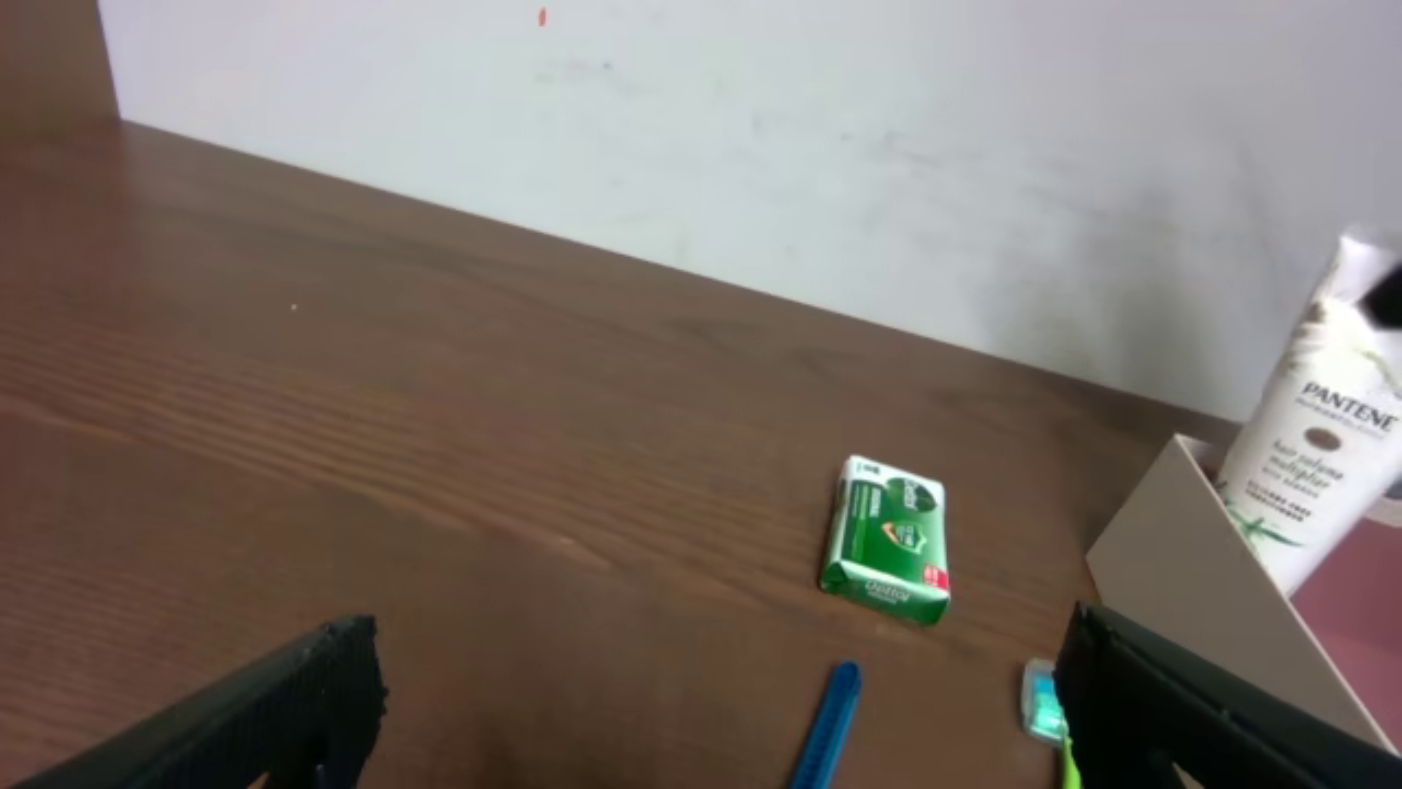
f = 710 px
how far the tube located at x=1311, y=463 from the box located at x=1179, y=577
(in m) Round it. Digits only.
0.07

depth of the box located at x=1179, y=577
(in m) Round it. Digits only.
0.33

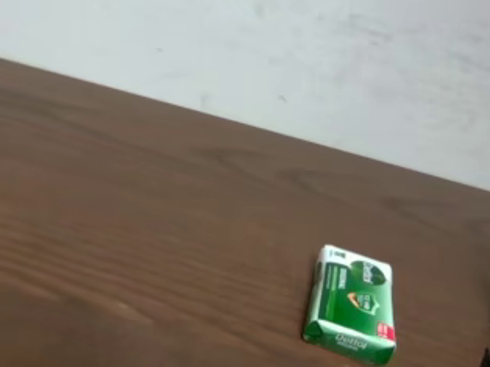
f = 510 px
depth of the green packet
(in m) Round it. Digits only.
0.33

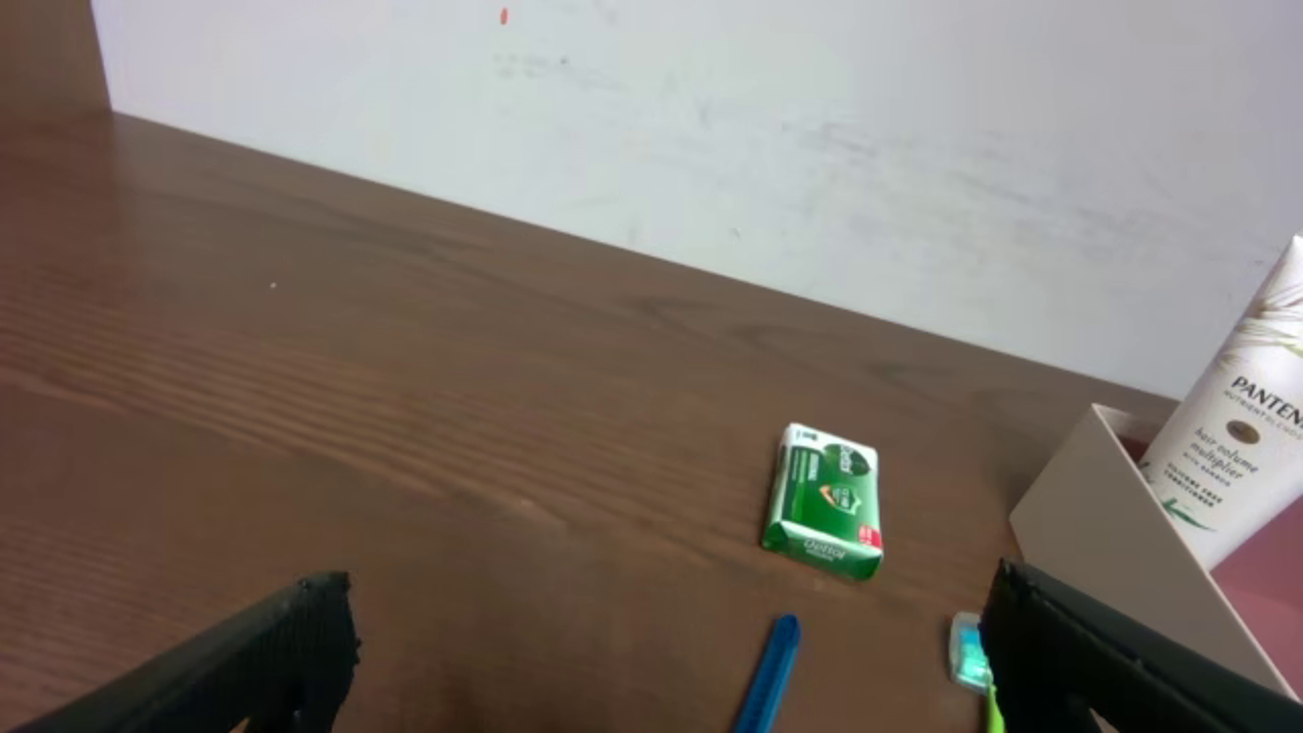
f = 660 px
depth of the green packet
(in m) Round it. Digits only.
0.33

